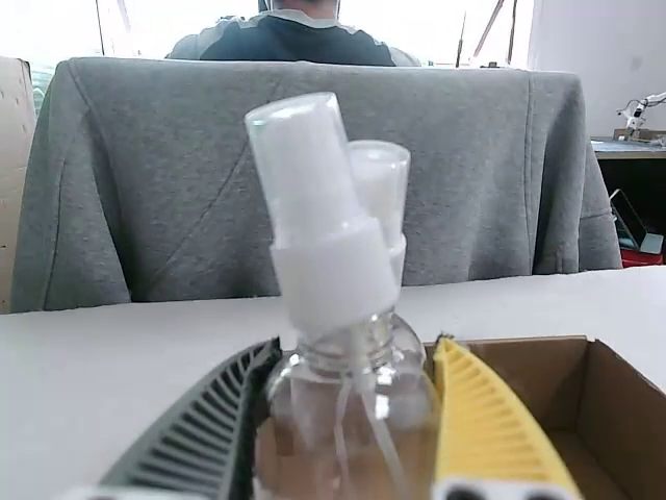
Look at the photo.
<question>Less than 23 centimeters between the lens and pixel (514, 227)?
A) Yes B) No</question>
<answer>B</answer>
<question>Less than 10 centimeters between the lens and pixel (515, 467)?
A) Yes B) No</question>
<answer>A</answer>
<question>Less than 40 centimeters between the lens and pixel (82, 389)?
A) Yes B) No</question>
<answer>A</answer>
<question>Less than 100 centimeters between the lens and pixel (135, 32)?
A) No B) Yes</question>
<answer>A</answer>
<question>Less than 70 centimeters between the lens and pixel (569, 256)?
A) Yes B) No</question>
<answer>A</answer>
